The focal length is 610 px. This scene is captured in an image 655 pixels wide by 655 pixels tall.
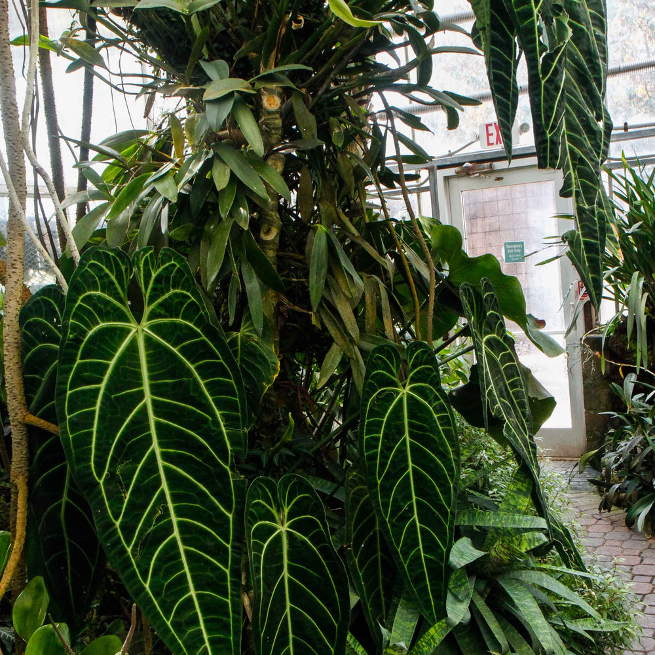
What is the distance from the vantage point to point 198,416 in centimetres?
70

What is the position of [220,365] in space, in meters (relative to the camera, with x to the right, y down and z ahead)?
(-0.13, 0.04, 0.72)

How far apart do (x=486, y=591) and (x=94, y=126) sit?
115 inches

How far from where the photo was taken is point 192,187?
40.8 inches

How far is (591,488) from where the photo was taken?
390cm

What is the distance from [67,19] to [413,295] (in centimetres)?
256

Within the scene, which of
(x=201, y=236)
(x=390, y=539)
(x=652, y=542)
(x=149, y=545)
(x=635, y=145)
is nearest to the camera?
(x=149, y=545)

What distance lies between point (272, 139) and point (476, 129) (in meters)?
4.03

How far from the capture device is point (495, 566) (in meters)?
1.38

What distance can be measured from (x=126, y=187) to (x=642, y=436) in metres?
3.05

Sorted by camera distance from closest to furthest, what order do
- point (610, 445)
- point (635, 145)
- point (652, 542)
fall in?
point (652, 542), point (610, 445), point (635, 145)

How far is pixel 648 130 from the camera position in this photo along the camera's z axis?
4273 millimetres

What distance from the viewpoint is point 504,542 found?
137cm

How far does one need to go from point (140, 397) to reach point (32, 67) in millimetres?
442

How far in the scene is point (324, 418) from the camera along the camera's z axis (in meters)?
1.41

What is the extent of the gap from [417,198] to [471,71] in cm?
104

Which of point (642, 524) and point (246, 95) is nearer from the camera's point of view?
point (246, 95)

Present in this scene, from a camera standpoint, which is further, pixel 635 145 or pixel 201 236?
pixel 635 145

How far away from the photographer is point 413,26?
3.84 feet

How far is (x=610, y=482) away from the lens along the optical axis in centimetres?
344

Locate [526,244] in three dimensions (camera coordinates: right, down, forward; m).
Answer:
(1.55, -0.64, 4.77)

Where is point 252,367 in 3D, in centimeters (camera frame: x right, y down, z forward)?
(-12, 6, 98)

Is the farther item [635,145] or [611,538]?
[635,145]
